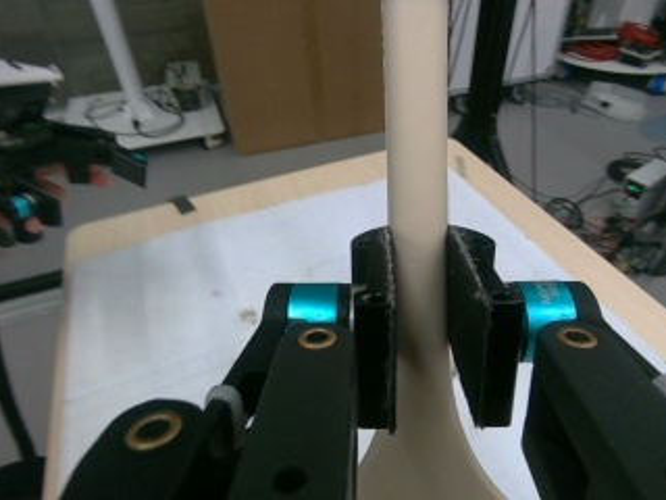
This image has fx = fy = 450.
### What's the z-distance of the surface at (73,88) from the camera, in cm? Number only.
239

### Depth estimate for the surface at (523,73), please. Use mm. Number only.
2272

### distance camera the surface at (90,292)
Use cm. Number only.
51

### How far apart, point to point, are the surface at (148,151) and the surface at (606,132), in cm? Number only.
213

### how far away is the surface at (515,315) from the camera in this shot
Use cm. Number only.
7

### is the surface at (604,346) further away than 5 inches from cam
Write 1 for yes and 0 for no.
0

